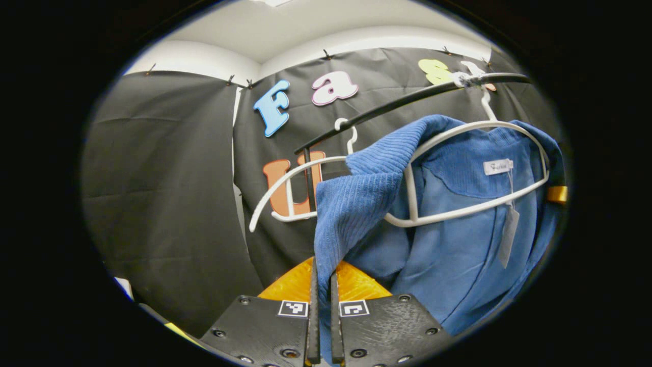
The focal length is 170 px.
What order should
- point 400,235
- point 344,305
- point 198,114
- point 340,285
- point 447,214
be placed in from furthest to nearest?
point 198,114
point 400,235
point 447,214
point 340,285
point 344,305

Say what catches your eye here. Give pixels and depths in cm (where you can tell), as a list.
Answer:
- paper tag [508,236]
- blue corduroy jacket [458,244]
- black rail [407,99]: 18.1 cm
- white hanger [473,204]

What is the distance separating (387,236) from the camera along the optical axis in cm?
14.9

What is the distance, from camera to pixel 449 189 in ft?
0.41

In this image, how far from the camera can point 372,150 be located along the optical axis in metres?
0.12

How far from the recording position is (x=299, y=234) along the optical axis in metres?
0.64

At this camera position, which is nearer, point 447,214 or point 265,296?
point 265,296

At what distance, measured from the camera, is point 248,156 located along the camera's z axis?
72.4cm

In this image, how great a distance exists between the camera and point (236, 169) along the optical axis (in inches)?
28.99

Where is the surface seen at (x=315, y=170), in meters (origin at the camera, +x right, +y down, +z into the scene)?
(-0.039, -0.069, 0.615)

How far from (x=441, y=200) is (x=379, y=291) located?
0.369 feet

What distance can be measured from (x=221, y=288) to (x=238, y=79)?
1.39 m

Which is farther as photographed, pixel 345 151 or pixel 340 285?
pixel 345 151

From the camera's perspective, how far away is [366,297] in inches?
2.81

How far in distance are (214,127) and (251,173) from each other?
0.36 meters

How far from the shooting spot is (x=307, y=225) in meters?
0.63

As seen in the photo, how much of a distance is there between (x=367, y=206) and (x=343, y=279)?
6.1cm

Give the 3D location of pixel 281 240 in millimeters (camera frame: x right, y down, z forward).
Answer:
(-190, 267, 659)
